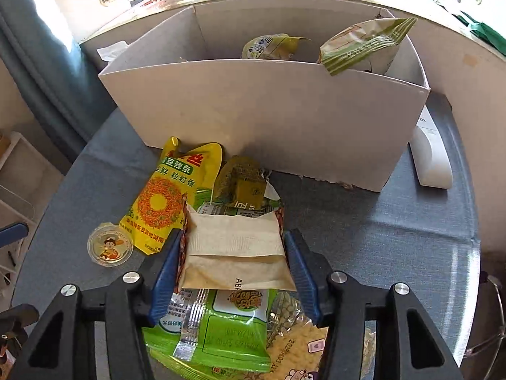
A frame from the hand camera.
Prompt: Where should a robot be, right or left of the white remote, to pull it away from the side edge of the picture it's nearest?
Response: Left

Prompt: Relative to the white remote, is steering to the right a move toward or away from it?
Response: Toward

